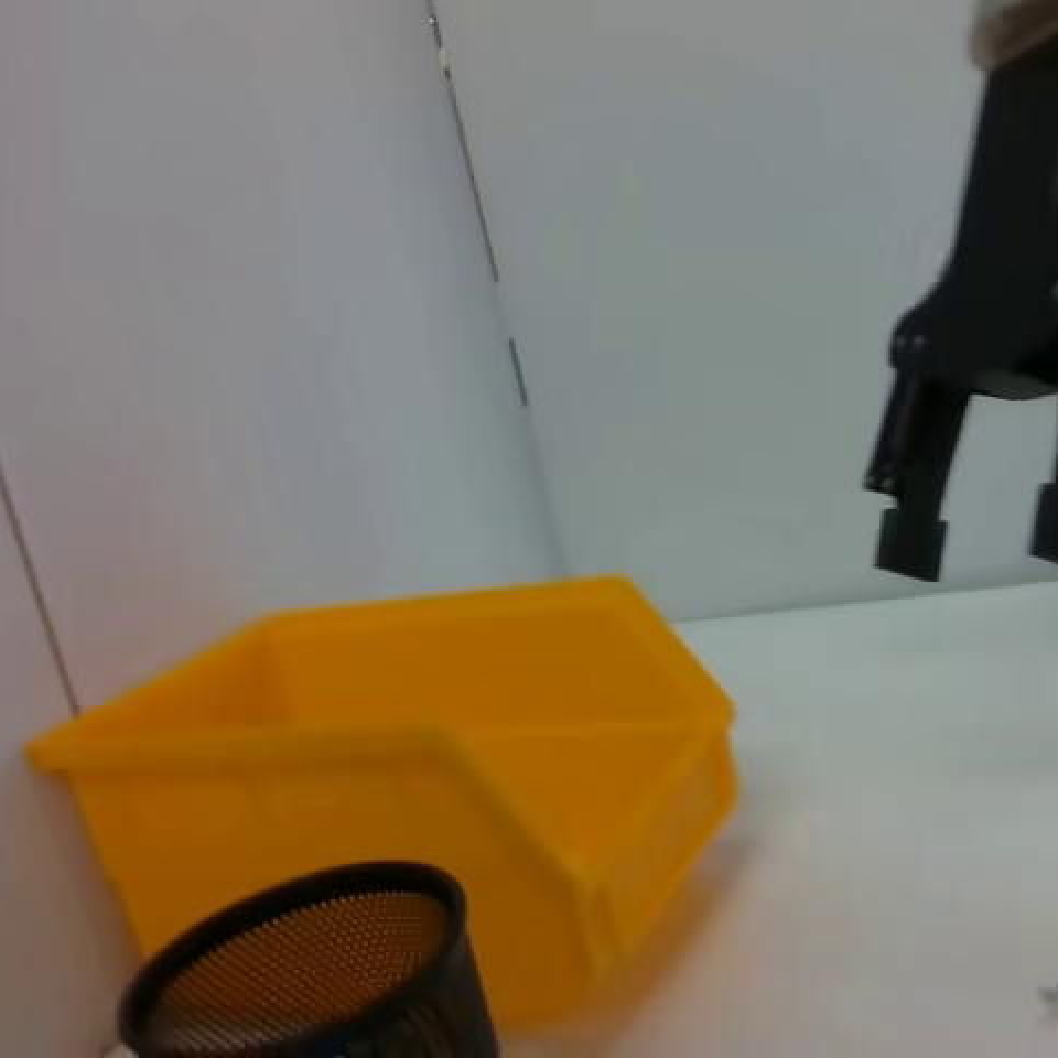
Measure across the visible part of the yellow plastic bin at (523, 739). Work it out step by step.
Actual size ≈ 23.8 cm
Edges: (100, 854), (735, 781)
Size in pixels = √((735 − 100)² + (854 − 781)²) = 639 px
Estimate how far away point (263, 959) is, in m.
0.359
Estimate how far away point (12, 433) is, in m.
0.502
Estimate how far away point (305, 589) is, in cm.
64.9
